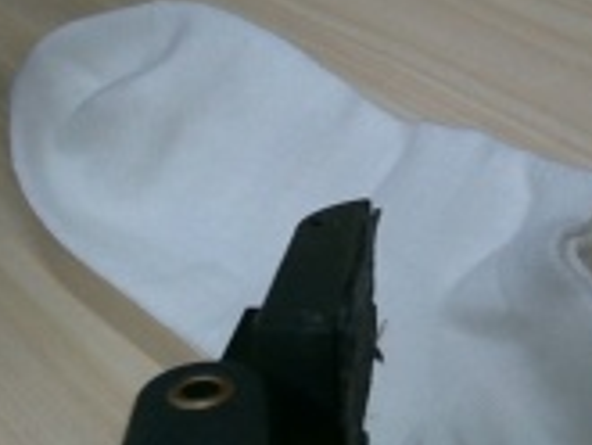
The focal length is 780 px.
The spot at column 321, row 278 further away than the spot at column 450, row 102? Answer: Nope
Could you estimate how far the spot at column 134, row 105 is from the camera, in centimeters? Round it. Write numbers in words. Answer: Twenty-two centimetres
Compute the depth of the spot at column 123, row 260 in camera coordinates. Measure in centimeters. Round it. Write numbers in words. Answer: Twenty centimetres
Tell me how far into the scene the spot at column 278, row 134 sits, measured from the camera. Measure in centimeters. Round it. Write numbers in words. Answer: Twenty-one centimetres
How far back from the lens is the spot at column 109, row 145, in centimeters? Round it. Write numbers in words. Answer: Twenty-two centimetres
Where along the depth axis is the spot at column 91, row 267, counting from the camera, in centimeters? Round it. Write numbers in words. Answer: Twenty centimetres
